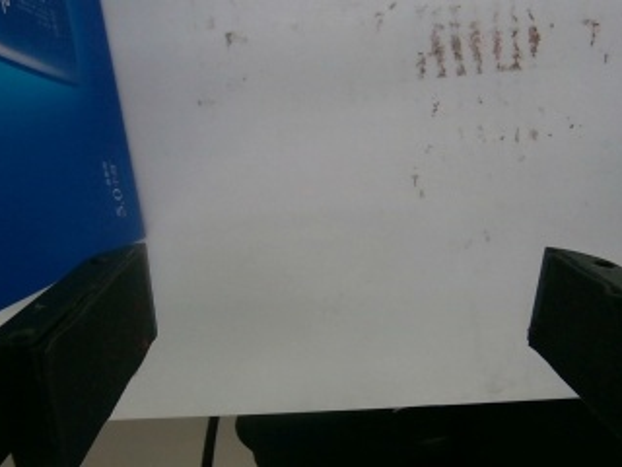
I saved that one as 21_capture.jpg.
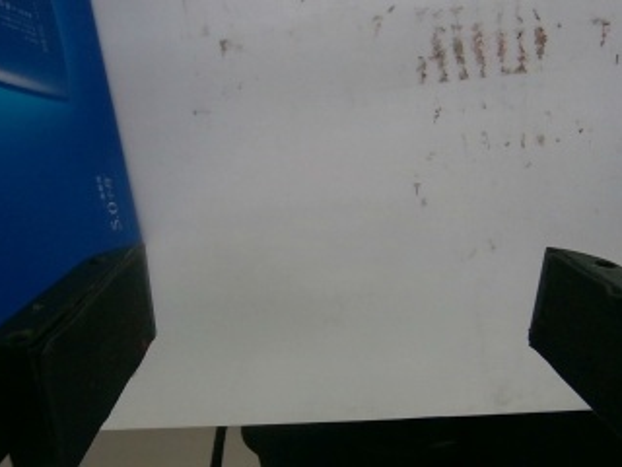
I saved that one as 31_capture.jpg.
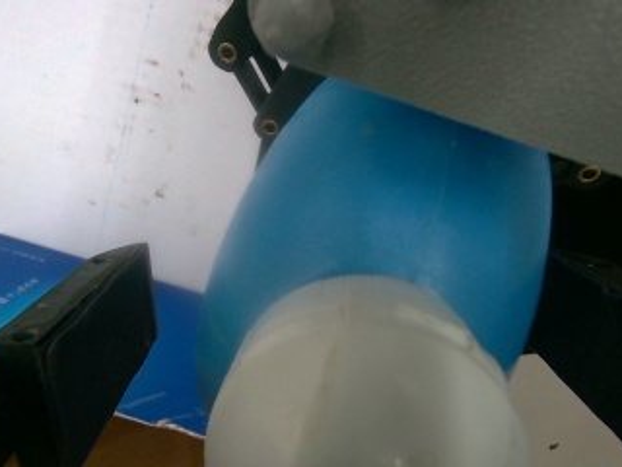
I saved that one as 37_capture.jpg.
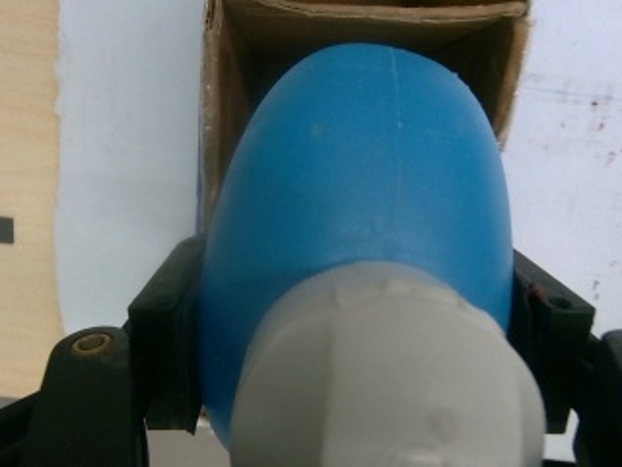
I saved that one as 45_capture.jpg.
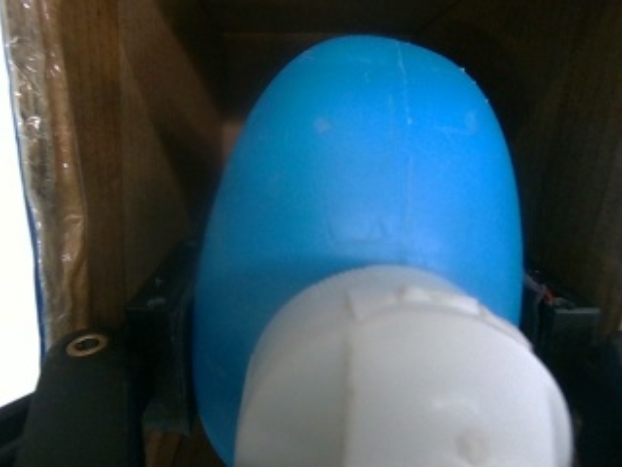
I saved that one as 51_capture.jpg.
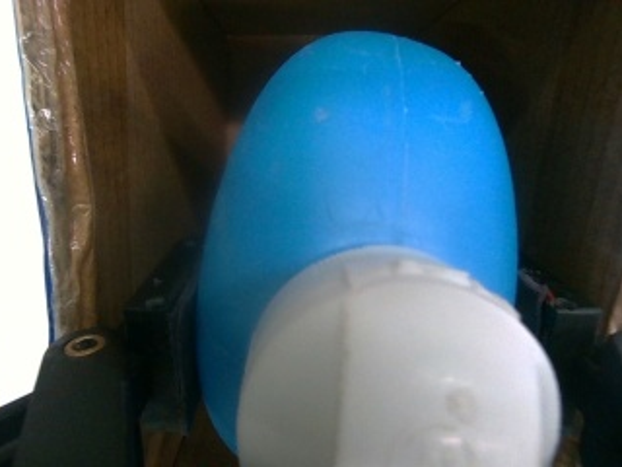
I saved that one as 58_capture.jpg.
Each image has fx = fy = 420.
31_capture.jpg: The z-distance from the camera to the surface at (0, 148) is 163 mm.
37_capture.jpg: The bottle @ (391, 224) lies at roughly 87 mm from the camera.
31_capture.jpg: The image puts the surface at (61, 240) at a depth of 194 mm.
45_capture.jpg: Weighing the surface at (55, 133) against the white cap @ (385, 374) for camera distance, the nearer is the white cap @ (385, 374).
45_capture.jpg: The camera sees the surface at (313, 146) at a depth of 75 mm.
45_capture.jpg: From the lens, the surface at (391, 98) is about 81 mm away.
